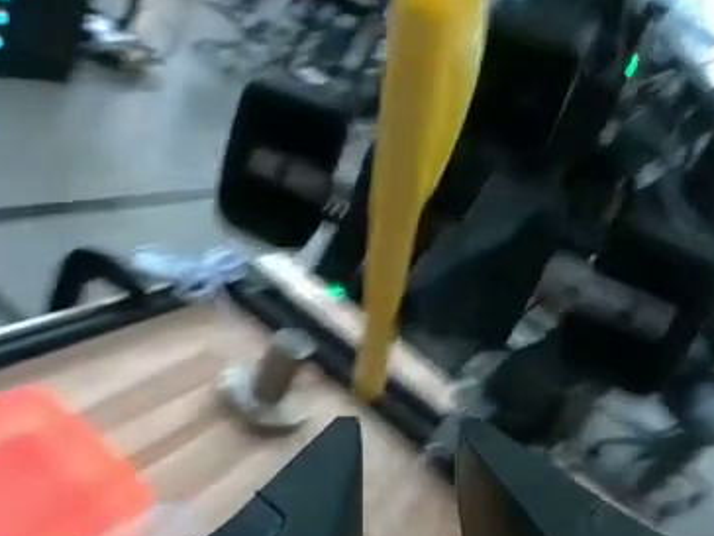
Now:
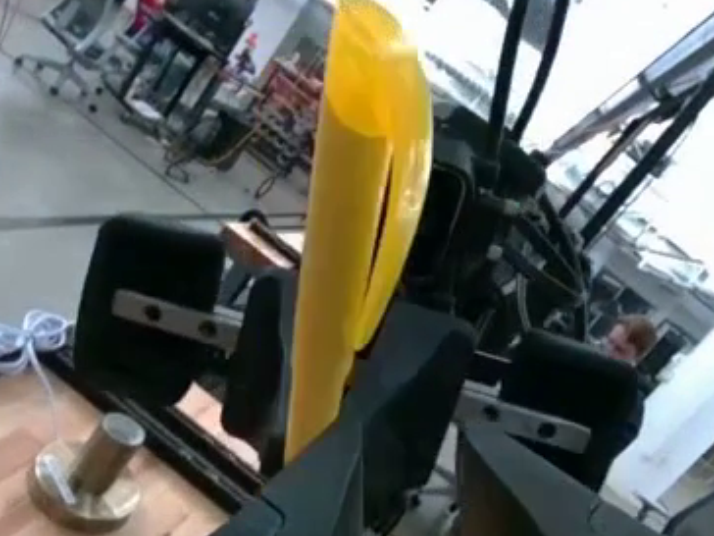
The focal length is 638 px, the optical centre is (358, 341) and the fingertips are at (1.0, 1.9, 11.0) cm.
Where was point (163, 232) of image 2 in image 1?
[292, 97]
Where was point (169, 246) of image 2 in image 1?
[297, 109]
